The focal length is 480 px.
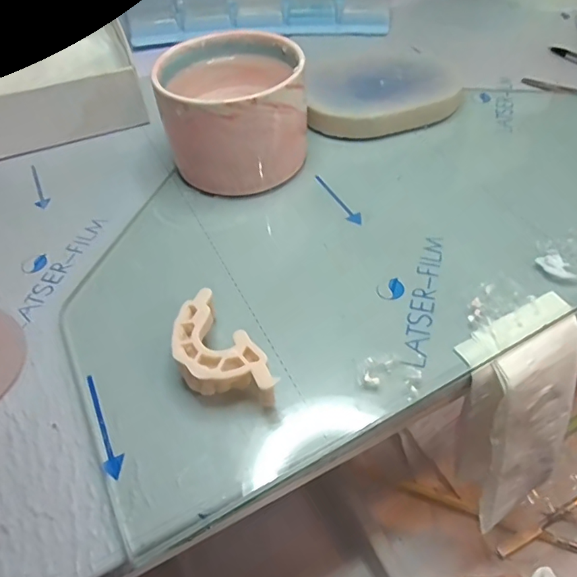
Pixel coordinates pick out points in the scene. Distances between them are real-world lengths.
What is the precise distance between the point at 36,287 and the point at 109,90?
145 mm

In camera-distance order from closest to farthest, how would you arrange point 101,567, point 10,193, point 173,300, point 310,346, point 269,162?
point 101,567
point 310,346
point 173,300
point 269,162
point 10,193

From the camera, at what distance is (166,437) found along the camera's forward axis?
0.607 feet

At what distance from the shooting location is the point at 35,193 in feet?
0.965

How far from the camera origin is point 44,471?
0.184 metres

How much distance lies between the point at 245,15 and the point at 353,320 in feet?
1.096

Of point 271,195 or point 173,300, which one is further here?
point 271,195

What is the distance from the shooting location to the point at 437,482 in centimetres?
33.2

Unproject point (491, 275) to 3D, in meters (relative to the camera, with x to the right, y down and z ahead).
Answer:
(0.094, -0.006, 0.223)

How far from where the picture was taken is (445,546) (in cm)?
30.8

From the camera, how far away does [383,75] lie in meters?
0.327

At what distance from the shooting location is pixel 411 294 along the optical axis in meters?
0.222

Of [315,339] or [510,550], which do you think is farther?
[510,550]

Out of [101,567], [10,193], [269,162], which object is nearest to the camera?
[101,567]

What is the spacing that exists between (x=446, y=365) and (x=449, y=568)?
18.0 cm

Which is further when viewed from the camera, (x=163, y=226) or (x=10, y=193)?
(x=10, y=193)

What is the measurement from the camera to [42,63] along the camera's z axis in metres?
0.369

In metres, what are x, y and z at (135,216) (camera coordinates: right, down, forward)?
(-0.088, -0.041, 0.274)

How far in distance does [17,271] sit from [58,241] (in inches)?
1.05

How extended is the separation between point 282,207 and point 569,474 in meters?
0.273

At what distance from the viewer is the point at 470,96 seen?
327mm

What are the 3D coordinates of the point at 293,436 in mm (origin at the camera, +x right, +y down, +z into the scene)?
(2, 57, 183)

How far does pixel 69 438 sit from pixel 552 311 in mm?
210
